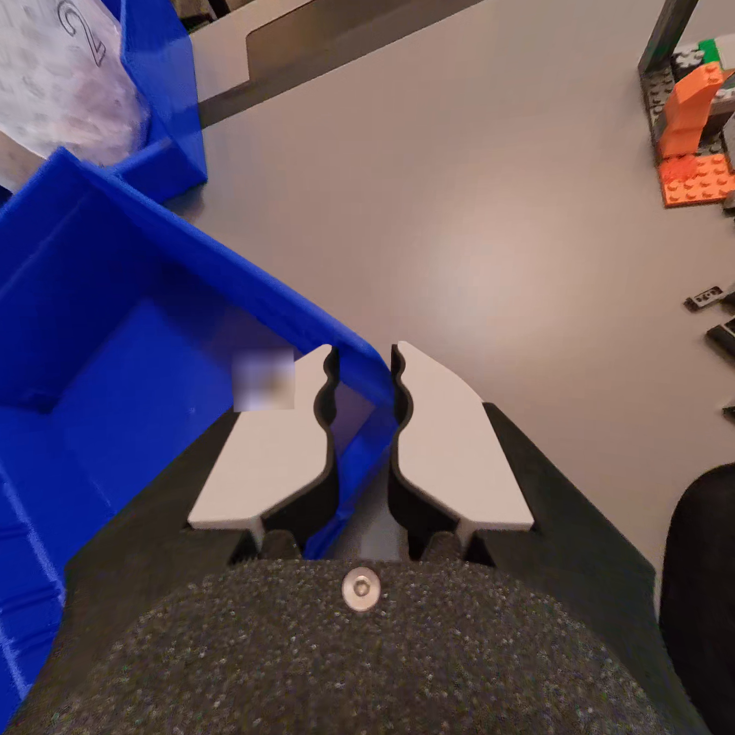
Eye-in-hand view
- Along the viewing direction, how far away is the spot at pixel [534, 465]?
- Approximately 7.5 cm.
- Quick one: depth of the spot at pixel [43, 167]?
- It's about 21.6 cm away.
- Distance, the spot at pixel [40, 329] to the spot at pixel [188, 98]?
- The distance is about 28.7 cm.
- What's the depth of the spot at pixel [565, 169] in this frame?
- It's 22.8 cm away.
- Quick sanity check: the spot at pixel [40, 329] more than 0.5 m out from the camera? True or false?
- false
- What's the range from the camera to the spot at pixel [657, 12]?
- That's 24.6 cm.
